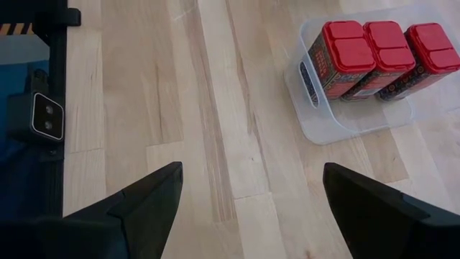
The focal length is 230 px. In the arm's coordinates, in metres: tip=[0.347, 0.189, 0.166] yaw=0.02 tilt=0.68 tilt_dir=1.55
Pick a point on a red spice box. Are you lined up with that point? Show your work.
Red spice box: at (395, 61)
Where the gripper would land, going straight down: (233, 192)
Gap right in the image ≈ 0.170 m
Gap up in the image ≈ 0.132 m
Image right, in the arm's axes = (cos(yaw), sin(yaw)) = (cos(0.02), sin(0.02)) = (1.000, 0.020)
Image up, in the arm's axes = (-sin(yaw), cos(yaw)) = (-0.020, 1.000)
Move = gap right × image right + gap up × image up = 0.170 × (1.000, 0.020) + 0.132 × (-0.020, 1.000) = (0.167, 0.135) m
Target = tip + move = (0.347, 0.189) + (0.167, 0.135) = (0.514, 0.324) m
Length of the move = √(0.167² + 0.135²) = 0.215 m
Lined up (within 0.02 m)? 0.215 ≥ 0.02, so no
